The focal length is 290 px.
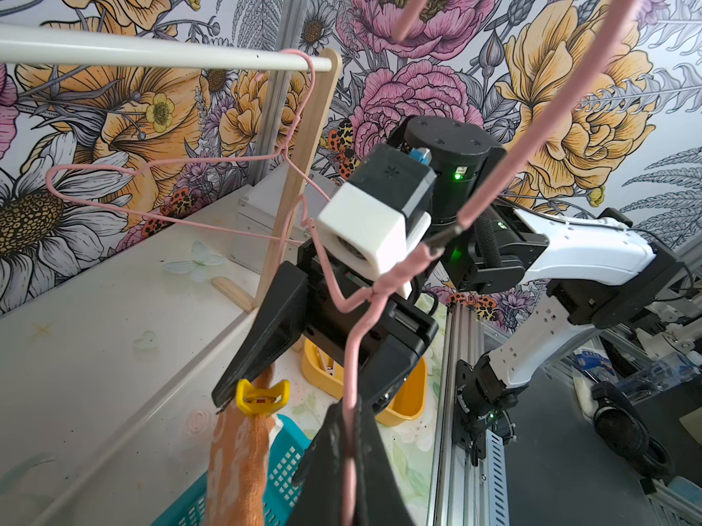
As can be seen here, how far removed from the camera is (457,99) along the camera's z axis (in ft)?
2.181

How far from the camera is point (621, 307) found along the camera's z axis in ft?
1.229

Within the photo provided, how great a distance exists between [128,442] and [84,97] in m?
0.444

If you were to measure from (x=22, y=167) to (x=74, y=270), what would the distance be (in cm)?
21.4

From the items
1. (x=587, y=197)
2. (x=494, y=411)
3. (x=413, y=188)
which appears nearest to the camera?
(x=413, y=188)

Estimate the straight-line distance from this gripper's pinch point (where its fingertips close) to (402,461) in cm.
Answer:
52.3

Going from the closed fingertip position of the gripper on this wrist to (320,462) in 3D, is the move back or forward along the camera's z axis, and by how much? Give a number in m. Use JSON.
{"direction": "back", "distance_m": 0.026}

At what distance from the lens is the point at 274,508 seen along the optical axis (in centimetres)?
41.6

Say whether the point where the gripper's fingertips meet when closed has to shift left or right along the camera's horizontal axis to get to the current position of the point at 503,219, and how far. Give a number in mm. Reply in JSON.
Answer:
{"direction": "right", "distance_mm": 148}

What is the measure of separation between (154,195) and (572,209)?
935mm

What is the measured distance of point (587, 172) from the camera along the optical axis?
0.648m

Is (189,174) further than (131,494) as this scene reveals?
Yes

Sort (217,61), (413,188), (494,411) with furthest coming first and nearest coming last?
(494,411)
(217,61)
(413,188)

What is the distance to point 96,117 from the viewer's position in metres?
0.428

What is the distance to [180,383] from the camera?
1.543ft

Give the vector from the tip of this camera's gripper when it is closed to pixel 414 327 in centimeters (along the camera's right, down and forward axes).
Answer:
(3.9, -1.0, 8.9)

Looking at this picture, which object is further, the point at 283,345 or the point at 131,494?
the point at 131,494

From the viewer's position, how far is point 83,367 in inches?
17.43

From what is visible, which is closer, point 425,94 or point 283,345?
point 283,345

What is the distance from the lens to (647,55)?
530mm

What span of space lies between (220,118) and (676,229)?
41.20 inches

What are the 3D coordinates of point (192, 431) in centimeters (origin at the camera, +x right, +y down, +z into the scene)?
(-23.1, 23.1, 44.0)

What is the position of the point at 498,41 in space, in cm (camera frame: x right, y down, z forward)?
(30.4, -42.6, 59.1)

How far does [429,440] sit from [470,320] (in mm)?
393

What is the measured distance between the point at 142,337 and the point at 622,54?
987mm

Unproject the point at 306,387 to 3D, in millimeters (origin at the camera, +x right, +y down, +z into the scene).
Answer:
(-81, 214, 549)

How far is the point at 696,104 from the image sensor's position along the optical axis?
53.9 centimetres
